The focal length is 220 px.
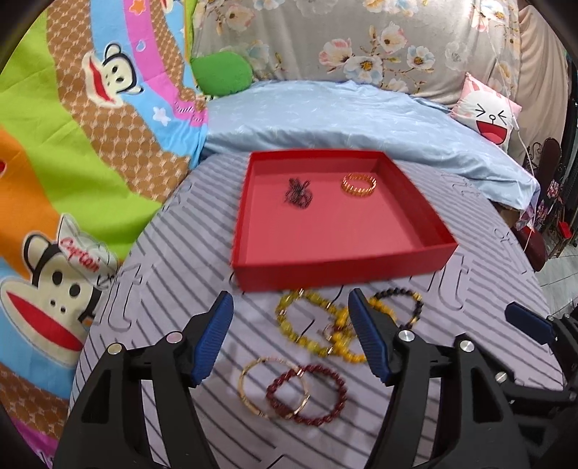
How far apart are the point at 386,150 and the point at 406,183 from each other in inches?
8.53

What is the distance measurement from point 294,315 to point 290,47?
123.4 cm

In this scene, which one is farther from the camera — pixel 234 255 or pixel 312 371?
pixel 234 255

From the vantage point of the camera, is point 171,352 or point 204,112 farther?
point 204,112

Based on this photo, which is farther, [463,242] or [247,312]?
[463,242]

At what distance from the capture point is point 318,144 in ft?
1.60

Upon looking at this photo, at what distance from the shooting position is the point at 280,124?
0.50m

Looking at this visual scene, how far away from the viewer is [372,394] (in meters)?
0.15

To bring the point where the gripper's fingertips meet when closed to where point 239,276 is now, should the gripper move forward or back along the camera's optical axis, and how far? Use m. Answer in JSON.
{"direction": "forward", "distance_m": 0.069}

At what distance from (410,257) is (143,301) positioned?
295mm

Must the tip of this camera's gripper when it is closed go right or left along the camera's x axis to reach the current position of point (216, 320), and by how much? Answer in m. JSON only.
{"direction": "left", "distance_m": 0.032}

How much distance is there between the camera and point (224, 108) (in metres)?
0.65

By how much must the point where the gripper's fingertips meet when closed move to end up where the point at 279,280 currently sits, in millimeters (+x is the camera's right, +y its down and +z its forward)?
(-9, 9, 77)

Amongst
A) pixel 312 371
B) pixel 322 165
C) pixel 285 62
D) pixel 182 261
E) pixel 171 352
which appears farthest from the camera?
pixel 285 62

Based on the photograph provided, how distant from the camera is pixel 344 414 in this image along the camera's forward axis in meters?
0.14

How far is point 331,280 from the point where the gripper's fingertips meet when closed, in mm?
96

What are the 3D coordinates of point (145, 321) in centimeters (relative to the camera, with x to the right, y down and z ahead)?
(-15.7, 9.6, 19.2)

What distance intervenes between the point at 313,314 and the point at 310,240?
0.10m

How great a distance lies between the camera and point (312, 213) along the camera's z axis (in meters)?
0.31

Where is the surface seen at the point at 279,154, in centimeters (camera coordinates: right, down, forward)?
(-1.6, -13.7, 36.2)

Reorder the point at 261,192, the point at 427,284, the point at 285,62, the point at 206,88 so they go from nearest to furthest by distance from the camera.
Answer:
1. the point at 427,284
2. the point at 261,192
3. the point at 206,88
4. the point at 285,62

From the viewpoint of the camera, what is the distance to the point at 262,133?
48.1 cm

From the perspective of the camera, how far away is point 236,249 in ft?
0.68

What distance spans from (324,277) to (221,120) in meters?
0.54

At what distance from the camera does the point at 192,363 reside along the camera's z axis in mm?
63

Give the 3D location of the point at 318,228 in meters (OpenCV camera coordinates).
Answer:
(0.038, -0.008, 0.290)

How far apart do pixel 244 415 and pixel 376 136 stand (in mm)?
566
